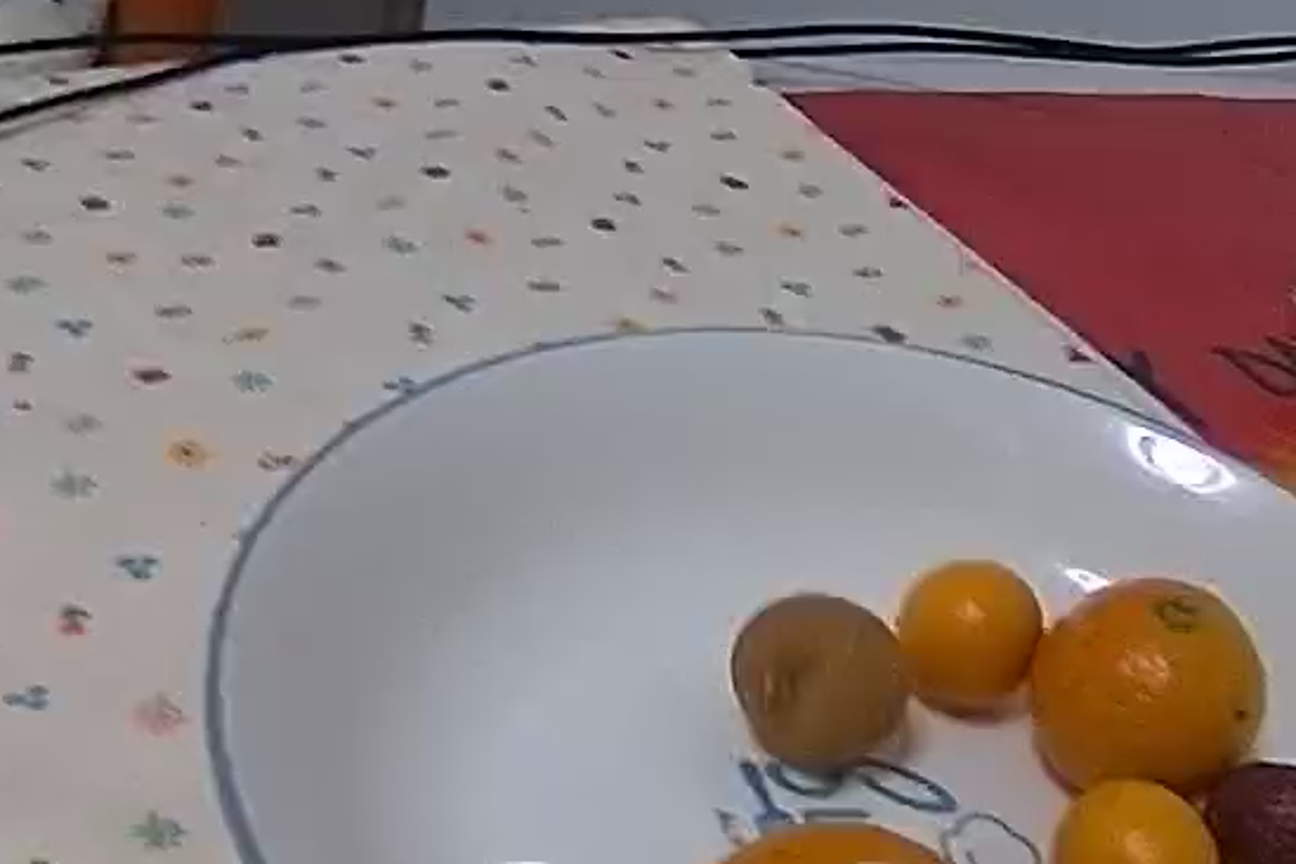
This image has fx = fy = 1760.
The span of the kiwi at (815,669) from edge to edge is 26 mm.
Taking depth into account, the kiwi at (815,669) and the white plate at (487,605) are 53 mm apart.
